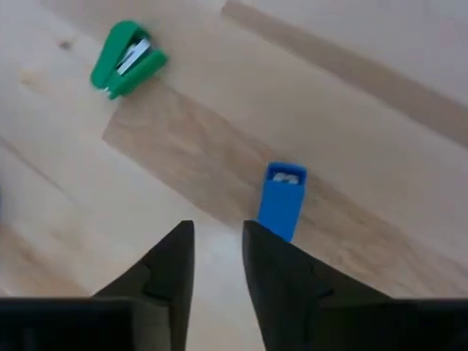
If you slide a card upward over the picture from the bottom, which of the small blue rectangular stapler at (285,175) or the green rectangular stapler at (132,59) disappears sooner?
the small blue rectangular stapler
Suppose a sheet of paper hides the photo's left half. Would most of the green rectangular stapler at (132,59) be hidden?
yes
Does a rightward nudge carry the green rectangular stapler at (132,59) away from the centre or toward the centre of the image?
toward the centre
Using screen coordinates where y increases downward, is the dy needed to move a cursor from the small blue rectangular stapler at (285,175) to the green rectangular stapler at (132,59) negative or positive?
negative
